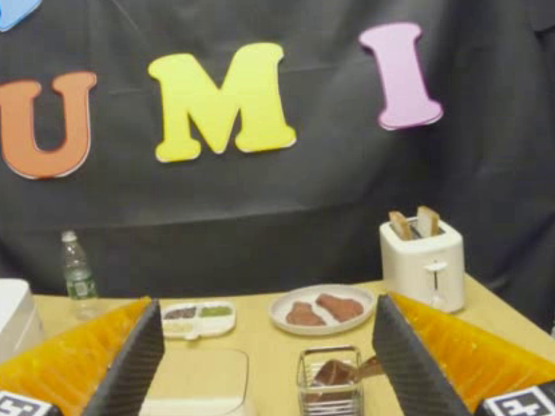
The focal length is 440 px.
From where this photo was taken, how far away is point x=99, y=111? 101.5 centimeters from the camera.
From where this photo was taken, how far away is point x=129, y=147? 104.0 centimeters from the camera.
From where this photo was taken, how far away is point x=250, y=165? 105.7 centimeters from the camera.
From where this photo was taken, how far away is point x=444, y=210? 106.2 centimeters from the camera.
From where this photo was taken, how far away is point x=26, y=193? 101.6 centimeters from the camera.
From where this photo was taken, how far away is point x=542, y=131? 100.8 centimeters from the camera.
